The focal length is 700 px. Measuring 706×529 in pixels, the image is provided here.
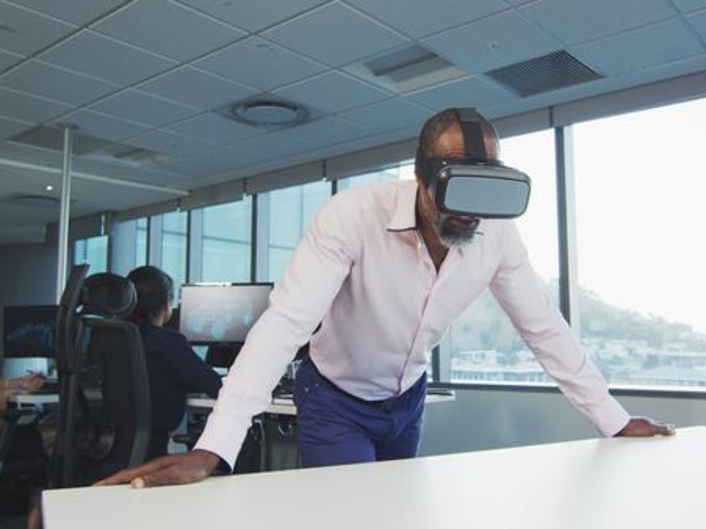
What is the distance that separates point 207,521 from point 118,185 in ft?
22.1

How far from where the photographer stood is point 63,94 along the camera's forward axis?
14.9 feet

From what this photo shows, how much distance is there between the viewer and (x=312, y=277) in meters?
1.32

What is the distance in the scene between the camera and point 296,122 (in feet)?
16.5

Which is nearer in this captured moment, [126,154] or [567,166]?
[567,166]

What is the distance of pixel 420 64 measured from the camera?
4.05 metres

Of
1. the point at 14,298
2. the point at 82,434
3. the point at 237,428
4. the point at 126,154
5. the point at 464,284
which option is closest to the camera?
the point at 237,428

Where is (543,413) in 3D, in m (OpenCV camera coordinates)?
(1.21, 0.95, 4.34)

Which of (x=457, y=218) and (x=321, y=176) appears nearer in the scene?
(x=457, y=218)

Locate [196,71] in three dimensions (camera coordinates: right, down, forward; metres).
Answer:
(-0.90, -1.11, 4.10)

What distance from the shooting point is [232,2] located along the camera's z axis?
127 inches

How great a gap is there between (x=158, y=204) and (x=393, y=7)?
5251 millimetres

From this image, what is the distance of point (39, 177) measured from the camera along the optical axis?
6.84 m

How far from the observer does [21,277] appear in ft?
34.0

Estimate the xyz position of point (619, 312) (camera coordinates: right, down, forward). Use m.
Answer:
(1.72, 0.31, 4.39)

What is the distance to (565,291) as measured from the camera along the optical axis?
4.49 meters

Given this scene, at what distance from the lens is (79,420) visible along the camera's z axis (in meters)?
2.55

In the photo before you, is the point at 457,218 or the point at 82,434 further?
the point at 82,434

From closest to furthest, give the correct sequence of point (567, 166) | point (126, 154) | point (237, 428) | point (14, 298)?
point (237, 428), point (567, 166), point (126, 154), point (14, 298)

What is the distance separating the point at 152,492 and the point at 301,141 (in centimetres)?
479

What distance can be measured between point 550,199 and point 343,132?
1.62 metres

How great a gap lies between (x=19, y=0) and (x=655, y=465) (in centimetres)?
336

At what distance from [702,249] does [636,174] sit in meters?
0.66
